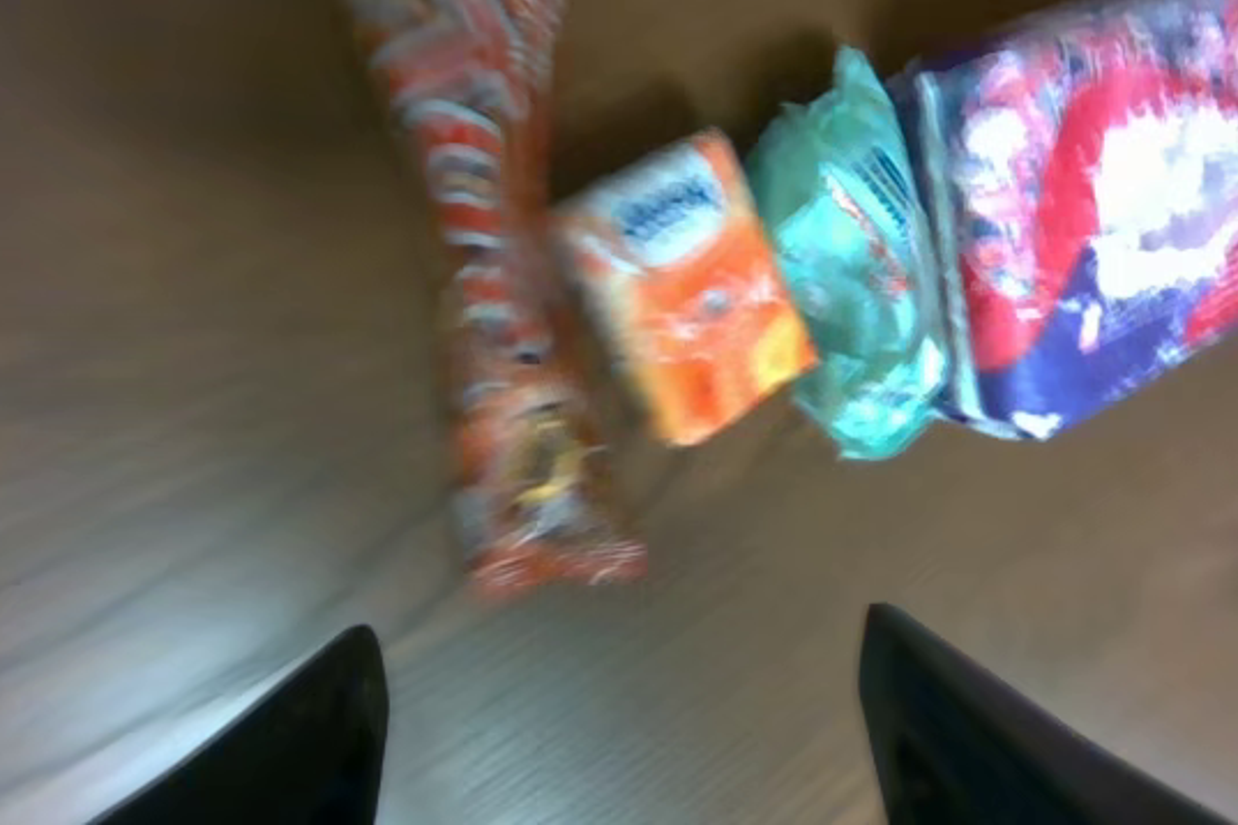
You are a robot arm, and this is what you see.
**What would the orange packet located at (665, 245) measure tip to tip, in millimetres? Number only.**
75

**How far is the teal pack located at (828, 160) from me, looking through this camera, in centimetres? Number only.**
20.2

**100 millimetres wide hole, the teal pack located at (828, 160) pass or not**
Yes

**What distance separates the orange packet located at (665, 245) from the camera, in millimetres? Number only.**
196

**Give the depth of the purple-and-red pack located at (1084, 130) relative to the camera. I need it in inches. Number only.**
8.4

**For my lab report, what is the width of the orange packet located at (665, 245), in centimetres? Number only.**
5.1

